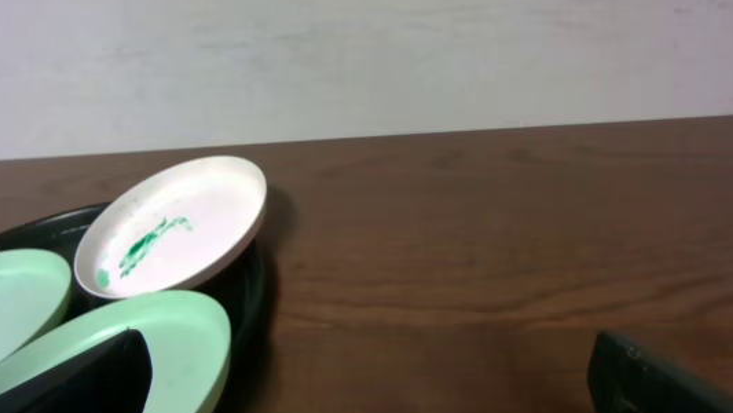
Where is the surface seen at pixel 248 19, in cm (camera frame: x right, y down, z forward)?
(-14.6, -23.0, 54.7)

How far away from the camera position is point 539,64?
53.7 cm

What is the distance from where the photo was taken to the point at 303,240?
0.422 m

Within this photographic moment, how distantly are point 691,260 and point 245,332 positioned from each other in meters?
0.337

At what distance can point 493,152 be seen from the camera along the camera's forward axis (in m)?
0.531

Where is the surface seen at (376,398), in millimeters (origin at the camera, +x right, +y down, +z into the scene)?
(6, 117, 273)

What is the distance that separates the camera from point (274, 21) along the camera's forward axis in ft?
1.783

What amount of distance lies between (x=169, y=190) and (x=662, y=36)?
56.9 centimetres

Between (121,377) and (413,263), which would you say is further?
(413,263)

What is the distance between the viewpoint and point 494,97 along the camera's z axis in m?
0.564

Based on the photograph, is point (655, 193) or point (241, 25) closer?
point (655, 193)

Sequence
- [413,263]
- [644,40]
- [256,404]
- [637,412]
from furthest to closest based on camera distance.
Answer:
[644,40], [413,263], [256,404], [637,412]

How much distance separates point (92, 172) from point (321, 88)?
1.133 ft

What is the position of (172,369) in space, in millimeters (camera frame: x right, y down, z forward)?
(-126, 106, 288)

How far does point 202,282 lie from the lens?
13.71 inches

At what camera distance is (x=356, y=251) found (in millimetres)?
398

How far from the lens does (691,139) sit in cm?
50.2

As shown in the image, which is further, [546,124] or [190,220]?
[546,124]

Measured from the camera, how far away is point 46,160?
0.680 meters

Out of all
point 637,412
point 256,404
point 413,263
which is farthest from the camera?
point 413,263

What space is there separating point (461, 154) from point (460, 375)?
0.312 meters

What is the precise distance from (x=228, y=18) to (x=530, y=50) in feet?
1.209

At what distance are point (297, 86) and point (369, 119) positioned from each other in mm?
103
